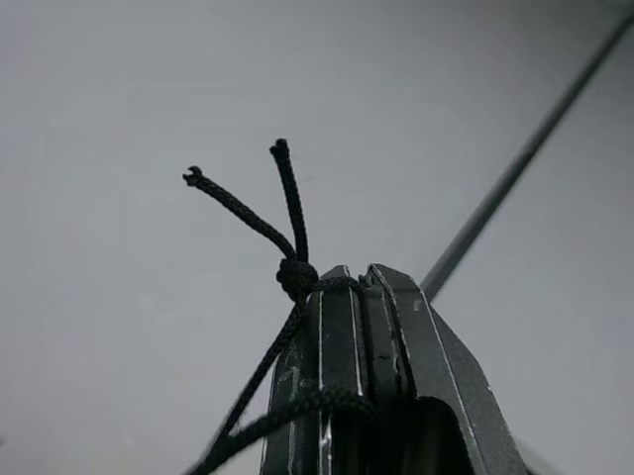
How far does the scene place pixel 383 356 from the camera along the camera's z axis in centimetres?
6.8

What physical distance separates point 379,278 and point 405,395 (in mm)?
28

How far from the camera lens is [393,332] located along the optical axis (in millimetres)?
72

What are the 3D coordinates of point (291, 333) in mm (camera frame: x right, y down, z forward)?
(-4, 19, 76)

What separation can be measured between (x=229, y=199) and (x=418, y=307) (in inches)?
2.03

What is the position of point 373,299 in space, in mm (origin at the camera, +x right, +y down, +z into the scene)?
(13, 13, 79)

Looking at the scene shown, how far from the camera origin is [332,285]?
3.22 inches

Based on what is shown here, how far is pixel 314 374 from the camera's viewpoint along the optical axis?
66mm

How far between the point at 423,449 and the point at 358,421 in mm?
11

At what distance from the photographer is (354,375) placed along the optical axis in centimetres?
6.3

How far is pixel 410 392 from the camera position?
62 millimetres

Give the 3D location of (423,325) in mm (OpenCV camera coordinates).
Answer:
(21, 16, 72)

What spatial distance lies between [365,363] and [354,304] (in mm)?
14

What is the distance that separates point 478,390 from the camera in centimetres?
6.3

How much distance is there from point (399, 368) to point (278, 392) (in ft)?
0.068

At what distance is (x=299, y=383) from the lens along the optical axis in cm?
6.5

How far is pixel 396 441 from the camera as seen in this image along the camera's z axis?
0.203 feet
